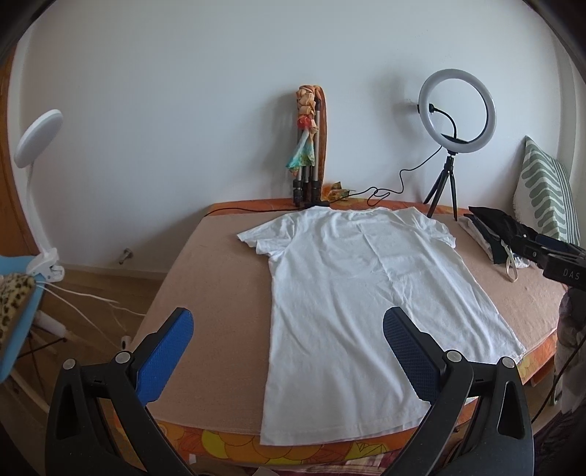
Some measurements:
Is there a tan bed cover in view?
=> yes
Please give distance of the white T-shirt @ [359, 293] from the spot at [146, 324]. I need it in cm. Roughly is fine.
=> 35
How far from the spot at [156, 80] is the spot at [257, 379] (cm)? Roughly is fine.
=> 77
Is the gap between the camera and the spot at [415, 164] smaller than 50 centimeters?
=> no
